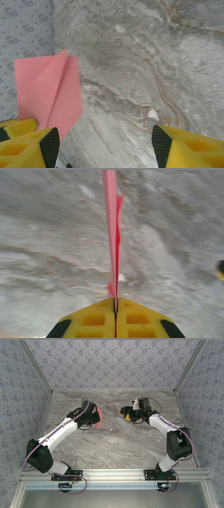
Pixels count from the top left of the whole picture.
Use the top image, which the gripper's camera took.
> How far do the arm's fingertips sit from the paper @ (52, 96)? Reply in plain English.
The gap between the jaw tips and the paper @ (52, 96) is about 6.0 in.
